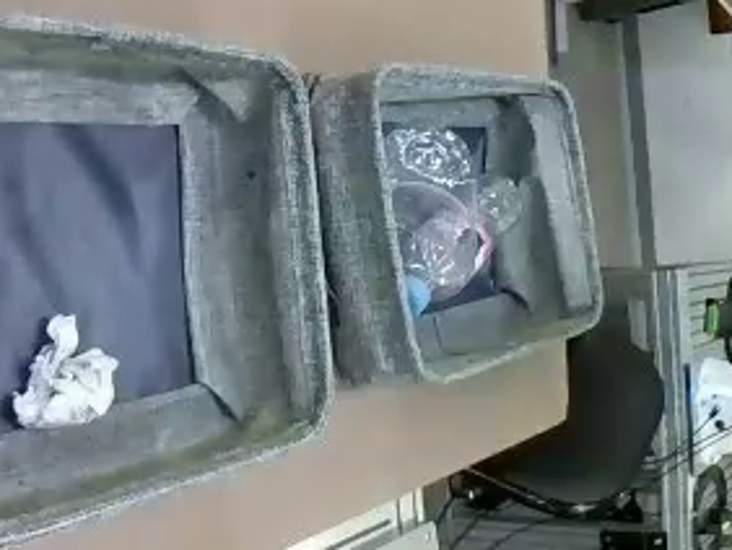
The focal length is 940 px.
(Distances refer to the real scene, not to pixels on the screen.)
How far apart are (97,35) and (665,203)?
9.045 ft

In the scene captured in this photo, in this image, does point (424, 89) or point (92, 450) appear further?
point (424, 89)

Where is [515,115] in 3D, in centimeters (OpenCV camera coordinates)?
(11.0, -12.1, 69.5)

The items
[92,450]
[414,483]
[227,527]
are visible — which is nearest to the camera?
[92,450]

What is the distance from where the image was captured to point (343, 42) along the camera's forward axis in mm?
591

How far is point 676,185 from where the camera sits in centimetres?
292.0

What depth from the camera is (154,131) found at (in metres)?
0.494

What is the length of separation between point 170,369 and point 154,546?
0.100 metres

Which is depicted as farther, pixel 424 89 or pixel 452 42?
pixel 452 42

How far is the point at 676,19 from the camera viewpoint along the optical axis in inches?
112.84

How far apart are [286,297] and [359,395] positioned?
103mm

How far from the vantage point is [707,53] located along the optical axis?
284.3 centimetres

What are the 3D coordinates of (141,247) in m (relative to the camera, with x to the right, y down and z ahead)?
(-0.120, -0.015, 0.492)

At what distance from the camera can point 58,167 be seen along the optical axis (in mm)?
455

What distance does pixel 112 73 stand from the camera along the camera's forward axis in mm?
469

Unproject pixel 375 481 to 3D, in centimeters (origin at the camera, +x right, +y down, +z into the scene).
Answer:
(0.5, 13.9, 62.6)

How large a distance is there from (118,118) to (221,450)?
181 mm

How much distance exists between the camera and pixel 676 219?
2.931 m

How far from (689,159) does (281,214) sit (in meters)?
2.610

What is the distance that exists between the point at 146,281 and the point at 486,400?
0.312m

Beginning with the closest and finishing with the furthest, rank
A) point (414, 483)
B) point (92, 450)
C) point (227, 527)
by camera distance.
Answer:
point (92, 450)
point (227, 527)
point (414, 483)

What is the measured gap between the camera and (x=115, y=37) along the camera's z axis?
0.430 meters
